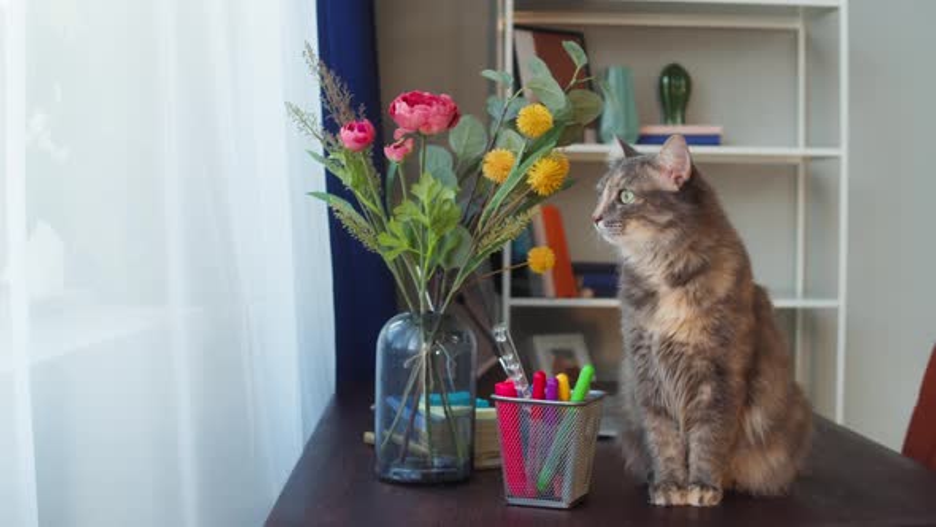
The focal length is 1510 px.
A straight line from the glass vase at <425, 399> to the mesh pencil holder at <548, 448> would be 0.17 m long.
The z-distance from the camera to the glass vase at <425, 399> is 1.73 m.
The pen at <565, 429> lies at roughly 1.63 m from the camera.
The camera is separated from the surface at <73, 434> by 1.50 m.
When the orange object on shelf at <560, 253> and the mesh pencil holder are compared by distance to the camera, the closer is the mesh pencil holder.
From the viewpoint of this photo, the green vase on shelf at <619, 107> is 3.07 m away.
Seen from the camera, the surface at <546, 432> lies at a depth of 1.64 m.
